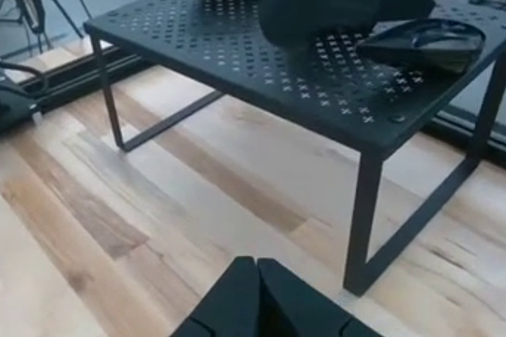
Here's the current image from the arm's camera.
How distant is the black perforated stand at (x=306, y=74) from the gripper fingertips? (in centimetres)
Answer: 27.5 centimetres.
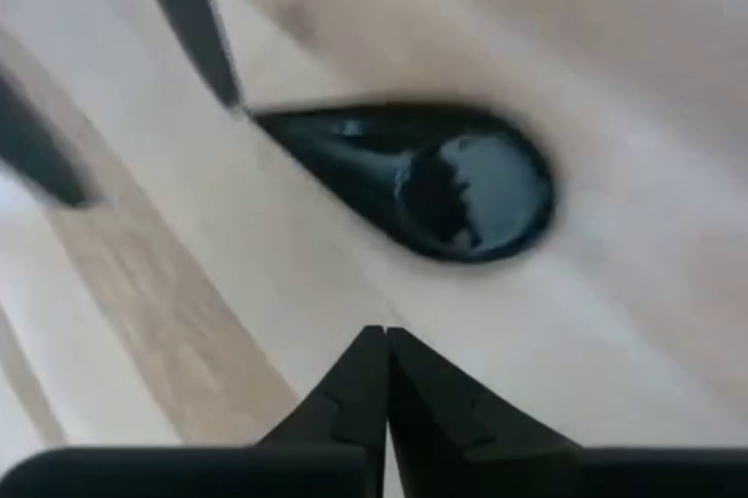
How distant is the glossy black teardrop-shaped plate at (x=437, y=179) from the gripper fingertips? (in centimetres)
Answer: 7.0 centimetres.
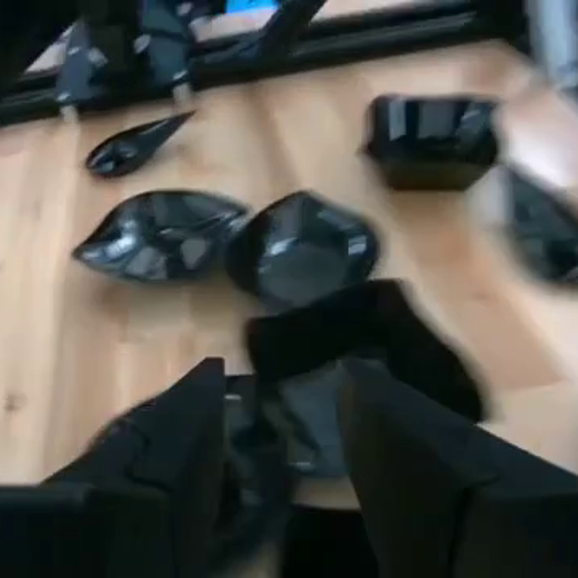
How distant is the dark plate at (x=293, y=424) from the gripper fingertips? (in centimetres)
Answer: 14.0 centimetres.
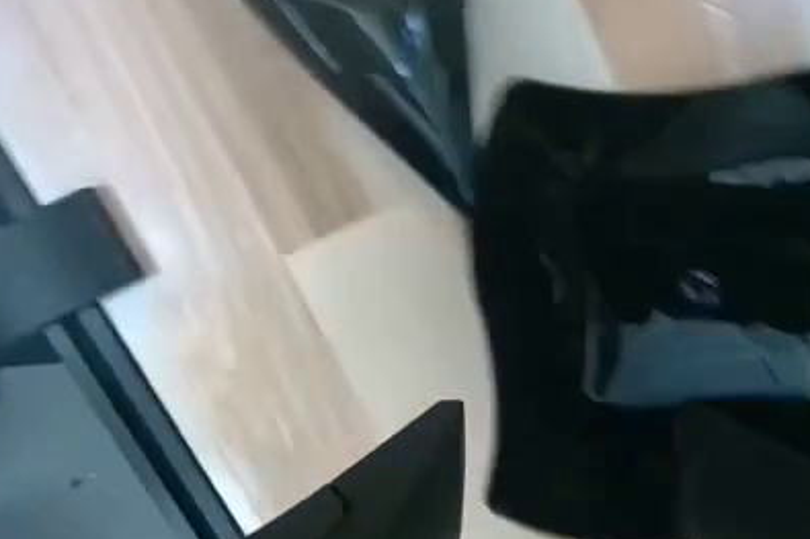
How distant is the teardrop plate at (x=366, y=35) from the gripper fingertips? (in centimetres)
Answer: 8.2 centimetres.
